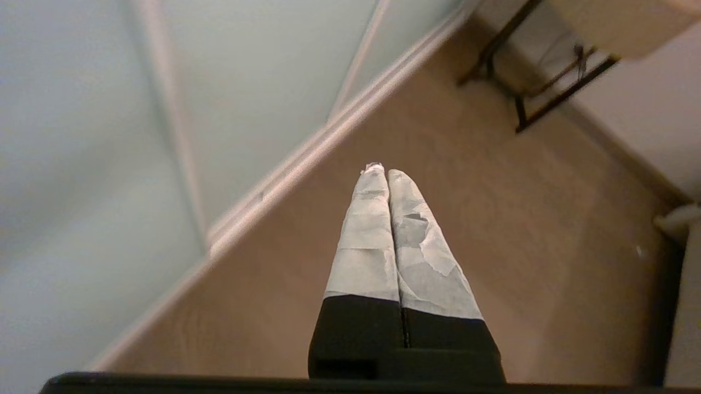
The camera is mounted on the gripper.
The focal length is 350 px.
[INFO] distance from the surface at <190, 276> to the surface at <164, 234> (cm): 30
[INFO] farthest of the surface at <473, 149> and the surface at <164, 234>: surface at <473, 149>
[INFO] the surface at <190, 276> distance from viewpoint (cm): 81
